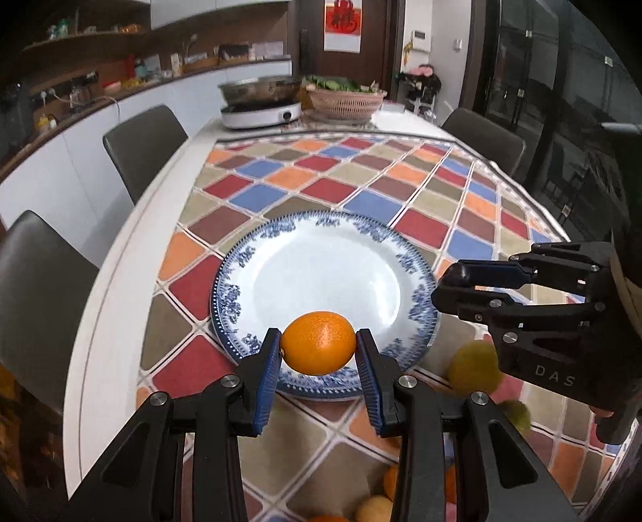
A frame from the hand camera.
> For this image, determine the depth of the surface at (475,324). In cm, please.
21.2 cm
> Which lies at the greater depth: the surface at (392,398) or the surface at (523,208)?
the surface at (523,208)
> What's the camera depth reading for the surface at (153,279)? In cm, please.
24.4 cm
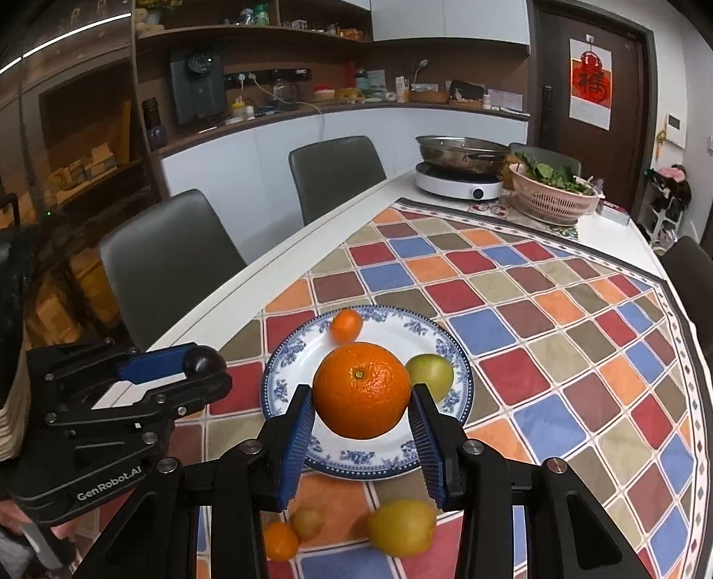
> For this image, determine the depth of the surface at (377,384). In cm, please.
10.0 cm
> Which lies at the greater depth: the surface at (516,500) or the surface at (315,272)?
the surface at (315,272)
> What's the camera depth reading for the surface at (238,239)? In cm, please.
104.7 cm
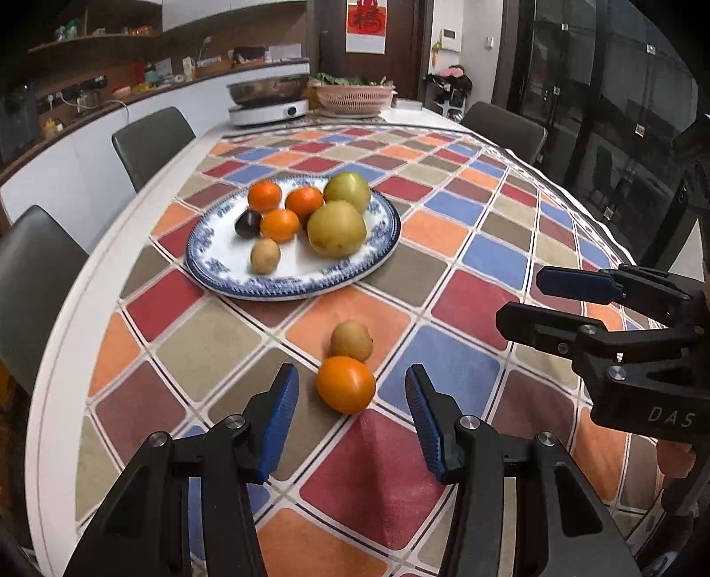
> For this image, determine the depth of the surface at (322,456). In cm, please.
13.5 cm
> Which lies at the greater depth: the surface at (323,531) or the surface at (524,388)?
the surface at (524,388)
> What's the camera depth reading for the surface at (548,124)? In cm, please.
109.1 cm
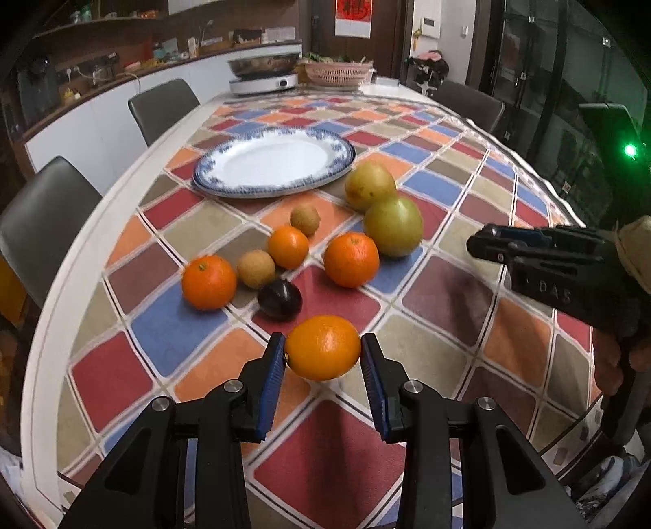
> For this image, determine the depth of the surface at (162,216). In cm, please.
24.4 cm
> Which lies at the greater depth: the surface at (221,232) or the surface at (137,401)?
the surface at (221,232)
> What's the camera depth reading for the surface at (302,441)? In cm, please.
12.0 cm
